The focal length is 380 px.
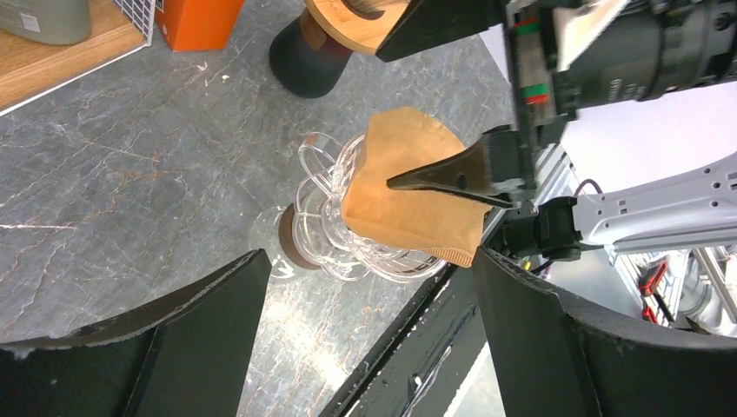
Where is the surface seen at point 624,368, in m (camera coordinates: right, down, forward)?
(0.040, 0.026, 0.060)

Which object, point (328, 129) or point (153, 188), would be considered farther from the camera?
point (328, 129)

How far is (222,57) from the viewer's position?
0.42 metres

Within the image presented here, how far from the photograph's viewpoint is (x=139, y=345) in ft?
0.22

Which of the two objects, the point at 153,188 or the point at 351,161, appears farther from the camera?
the point at 153,188

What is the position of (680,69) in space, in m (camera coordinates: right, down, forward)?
(0.119, -0.055, 0.144)

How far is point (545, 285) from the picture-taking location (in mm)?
103

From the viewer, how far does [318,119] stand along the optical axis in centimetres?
47.5

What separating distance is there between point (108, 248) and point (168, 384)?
12.38 inches

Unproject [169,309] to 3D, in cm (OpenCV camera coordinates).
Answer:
(-4.6, 2.3, 8.5)

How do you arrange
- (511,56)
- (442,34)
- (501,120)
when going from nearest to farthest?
(511,56) → (442,34) → (501,120)

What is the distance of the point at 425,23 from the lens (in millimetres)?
219

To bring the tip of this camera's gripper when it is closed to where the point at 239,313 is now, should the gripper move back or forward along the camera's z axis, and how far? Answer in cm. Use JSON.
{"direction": "back", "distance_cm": 3.4}

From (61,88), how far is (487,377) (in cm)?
60.6

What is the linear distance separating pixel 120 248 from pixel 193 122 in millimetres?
142

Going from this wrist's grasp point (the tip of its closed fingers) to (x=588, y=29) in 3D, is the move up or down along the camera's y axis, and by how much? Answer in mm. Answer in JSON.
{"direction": "up", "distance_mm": 74}

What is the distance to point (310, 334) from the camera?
413 mm

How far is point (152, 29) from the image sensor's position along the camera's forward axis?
1.156 feet

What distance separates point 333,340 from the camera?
1.400 feet

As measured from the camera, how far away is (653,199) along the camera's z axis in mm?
420

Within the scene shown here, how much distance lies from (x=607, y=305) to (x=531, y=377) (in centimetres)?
83.3

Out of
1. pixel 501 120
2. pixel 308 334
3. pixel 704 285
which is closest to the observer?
pixel 308 334

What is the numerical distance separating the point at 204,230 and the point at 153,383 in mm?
328

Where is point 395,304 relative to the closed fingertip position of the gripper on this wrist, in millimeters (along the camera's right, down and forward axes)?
(28, 104, 335)

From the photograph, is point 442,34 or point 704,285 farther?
point 704,285

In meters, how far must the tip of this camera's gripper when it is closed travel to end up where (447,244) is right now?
0.09

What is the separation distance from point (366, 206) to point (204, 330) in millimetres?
123
